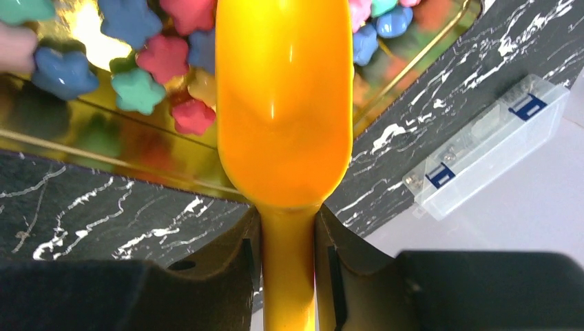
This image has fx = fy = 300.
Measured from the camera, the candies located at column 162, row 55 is 13.5 centimetres away.
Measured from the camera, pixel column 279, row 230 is 12.3 centimetres away.
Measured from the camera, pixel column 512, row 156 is 39.9 centimetres away.
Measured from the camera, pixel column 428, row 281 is 3.1 centimetres away.
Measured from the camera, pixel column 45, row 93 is 12.9 centimetres away.
